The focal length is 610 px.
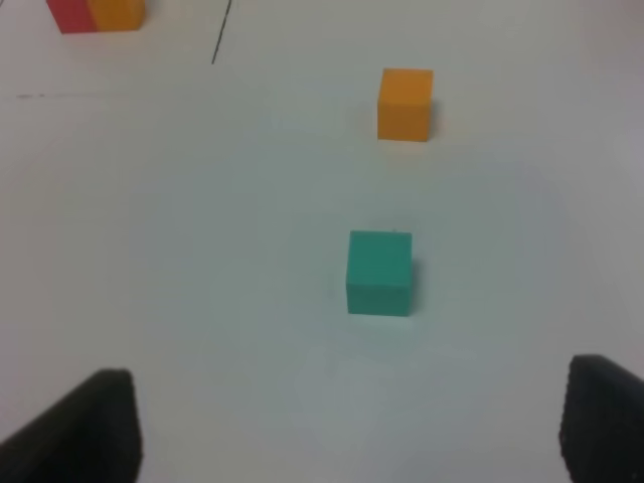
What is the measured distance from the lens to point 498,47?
573 mm

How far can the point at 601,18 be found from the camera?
59.1 cm

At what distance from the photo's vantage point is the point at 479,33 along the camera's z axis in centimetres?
58.8

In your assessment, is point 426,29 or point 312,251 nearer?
point 312,251

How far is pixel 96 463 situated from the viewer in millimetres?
93

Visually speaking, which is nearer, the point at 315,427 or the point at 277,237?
the point at 315,427

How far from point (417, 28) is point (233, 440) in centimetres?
42.4

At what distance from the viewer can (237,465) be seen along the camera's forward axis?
0.36 meters

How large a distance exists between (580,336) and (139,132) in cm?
38.5

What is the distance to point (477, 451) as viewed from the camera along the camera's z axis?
35.6 centimetres

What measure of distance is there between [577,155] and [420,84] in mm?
136

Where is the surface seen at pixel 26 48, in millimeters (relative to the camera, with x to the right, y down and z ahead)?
(-296, -193, 616)

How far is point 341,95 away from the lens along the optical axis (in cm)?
54.8

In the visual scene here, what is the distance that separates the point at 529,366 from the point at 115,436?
331 millimetres

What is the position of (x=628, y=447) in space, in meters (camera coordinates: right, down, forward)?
(0.046, 0.031, 0.093)

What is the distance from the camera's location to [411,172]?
0.49 m

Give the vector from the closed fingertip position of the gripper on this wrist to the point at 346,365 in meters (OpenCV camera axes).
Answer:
(0.012, 0.049, 0.272)

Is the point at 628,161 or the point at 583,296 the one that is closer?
the point at 583,296

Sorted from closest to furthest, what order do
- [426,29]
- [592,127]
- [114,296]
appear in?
[114,296], [592,127], [426,29]

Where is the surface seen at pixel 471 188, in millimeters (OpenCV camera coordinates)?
(113, -41, 473)

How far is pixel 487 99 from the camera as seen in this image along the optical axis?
1.748ft

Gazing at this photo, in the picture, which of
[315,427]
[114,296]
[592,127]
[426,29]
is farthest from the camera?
[426,29]

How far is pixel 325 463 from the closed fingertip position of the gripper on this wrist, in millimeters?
256

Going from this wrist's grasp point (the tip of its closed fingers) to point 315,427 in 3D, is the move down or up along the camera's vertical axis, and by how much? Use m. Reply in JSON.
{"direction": "down", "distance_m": 0.081}

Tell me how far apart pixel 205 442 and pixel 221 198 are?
0.19 meters

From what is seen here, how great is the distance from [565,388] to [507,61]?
504 mm

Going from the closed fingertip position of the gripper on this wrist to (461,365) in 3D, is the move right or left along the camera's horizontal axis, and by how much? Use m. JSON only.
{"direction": "right", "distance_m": 0.084}
